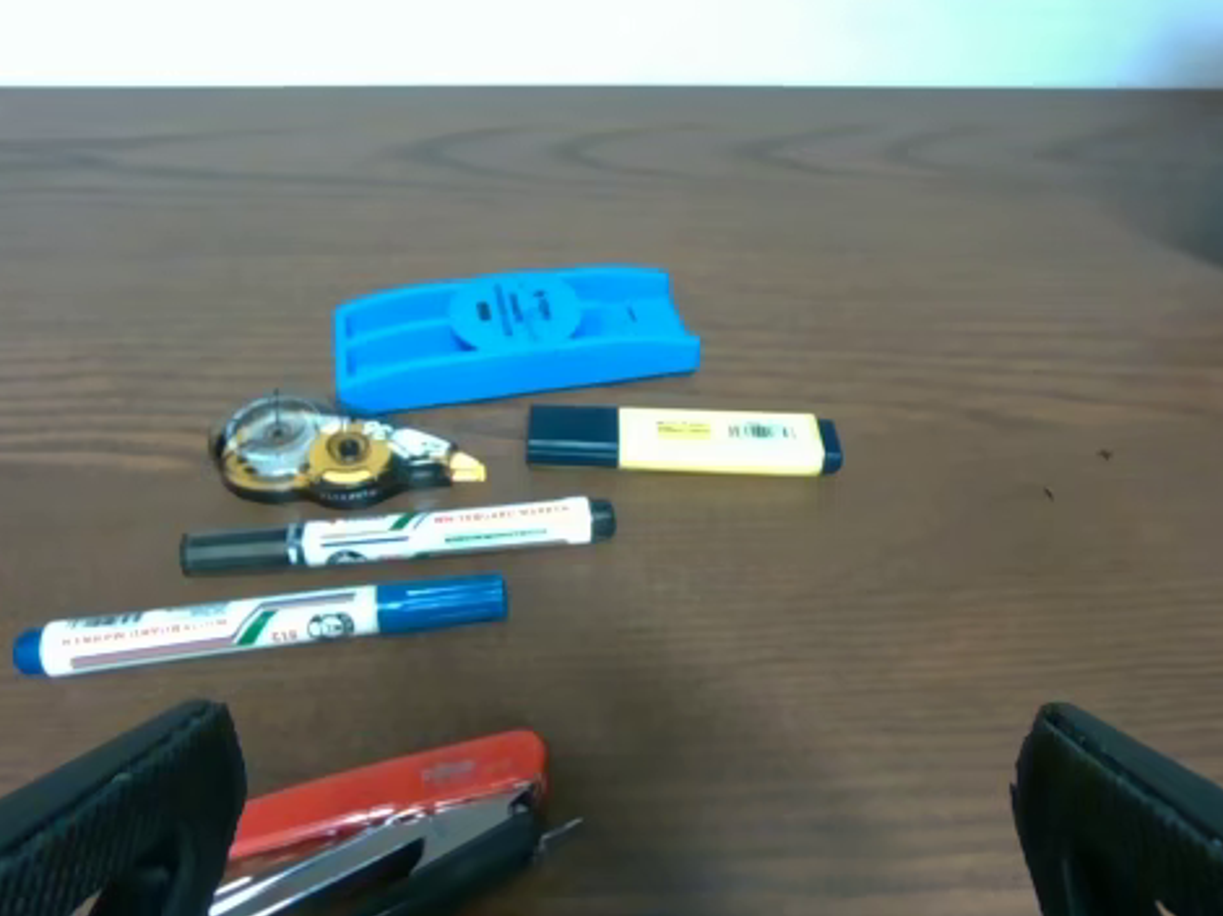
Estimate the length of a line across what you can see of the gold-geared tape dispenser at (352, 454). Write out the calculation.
True size ~ 10.0 cm
Endpoints: (211, 442), (483, 466)
Size in pixels = sqrt((483 - 211)**2 + (466 - 442)**2) = 273 px
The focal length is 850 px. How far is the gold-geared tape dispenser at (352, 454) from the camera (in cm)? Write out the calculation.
Distance = focal length * true size / size in pixels = 850 * 10.0 / 273 = 31.1 cm
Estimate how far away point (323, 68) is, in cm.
55.3
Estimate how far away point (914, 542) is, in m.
0.30
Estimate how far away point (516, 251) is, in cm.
42.1
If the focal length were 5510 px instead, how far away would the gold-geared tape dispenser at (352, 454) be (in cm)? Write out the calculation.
Distance = focal length * true size / size in pixels = 5510 * 10.0 / 273 = 201.8 cm
